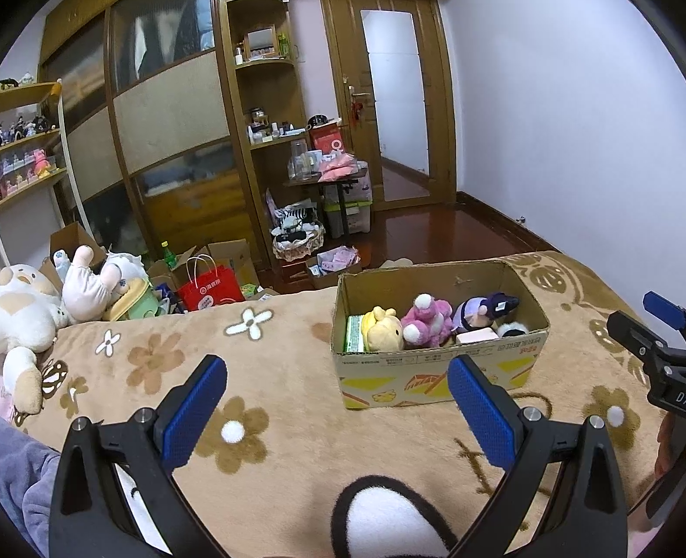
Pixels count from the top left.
Could you figure out which of the cardboard box at (436, 383) and the spot at pixel (321, 263) is farther away?

The spot at pixel (321, 263)

I'd like the distance from the camera to the yellow plush at (382, 331). Answer in inches. Round it. Say it as you would aloud.

Eleven inches

Taking depth into account, what's the distance between the flowered blanket at (276, 380) and the spot at pixel (204, 95) (inches)? Round it. Say it as you would aloud.

Fifty-two inches

is the pink plush at (428, 321) further away than 26 inches from cam
(Y/N)

N

Under 6 inches from the camera, the purple-haired doll at (484, 310)? (Y/N)

N

Give an estimate of the distance between the purple-haired doll at (484, 310) and the spot at pixel (214, 103). Answer in inches. Round it. Say it as you would aloud.

Fifty-four inches

Which is further off, the spot at pixel (492, 428) or the spot at pixel (187, 195)?

The spot at pixel (187, 195)

The cardboard box at (436, 383) from the yellow plush at (382, 331), distance (inches)? Round it. Say it as you would aloud.

Three inches

